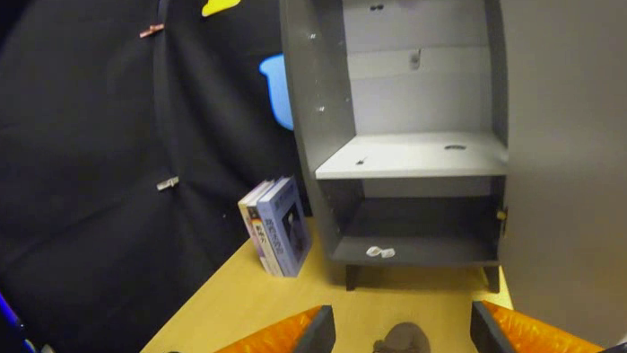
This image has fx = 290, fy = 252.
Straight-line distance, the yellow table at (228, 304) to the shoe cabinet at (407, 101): 28.5 inches.
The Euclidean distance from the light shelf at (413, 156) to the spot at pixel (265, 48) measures 26.1 inches.
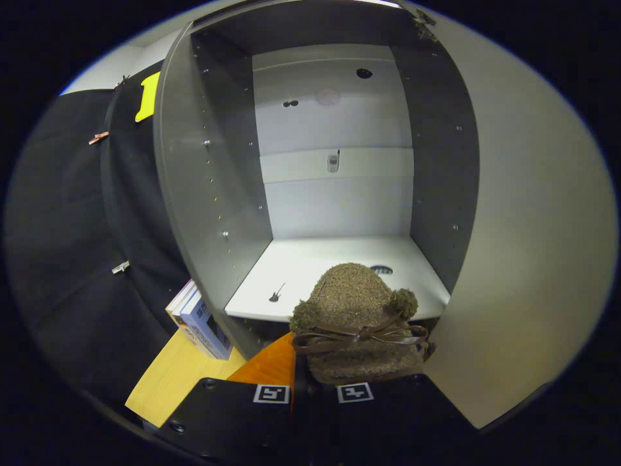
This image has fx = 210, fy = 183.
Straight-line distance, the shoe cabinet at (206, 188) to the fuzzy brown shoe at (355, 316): 10.3 inches.
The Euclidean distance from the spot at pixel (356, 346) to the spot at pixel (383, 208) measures 17.1 inches.
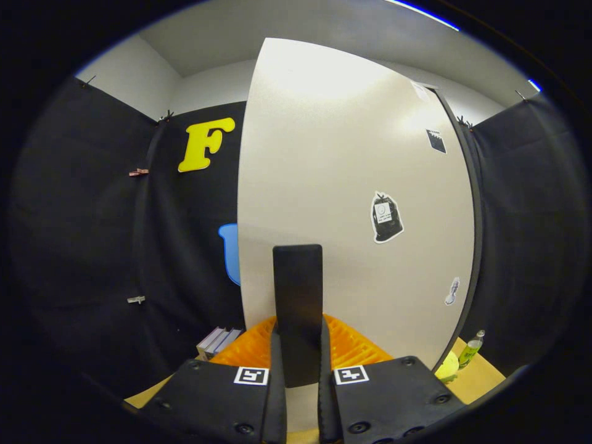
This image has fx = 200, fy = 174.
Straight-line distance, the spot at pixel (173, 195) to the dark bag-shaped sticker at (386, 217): 36.8 inches.
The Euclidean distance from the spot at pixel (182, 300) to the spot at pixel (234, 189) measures 24.7 inches.
